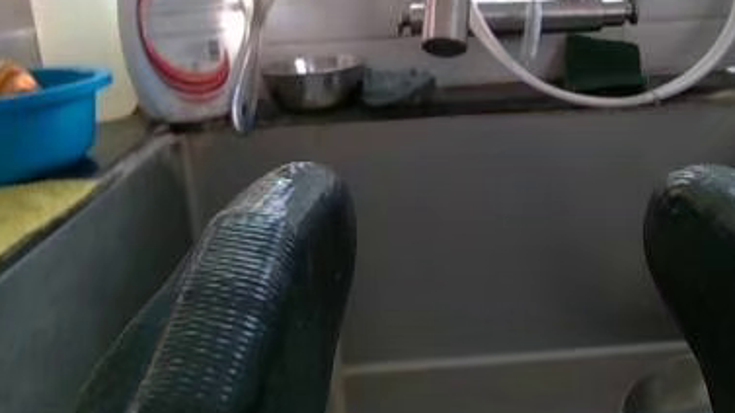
required jaw opening for the bowl at pixel x=309, y=82:
0.071 m.
the bowl at pixel x=309, y=82 depth (from camera):
0.598 m.
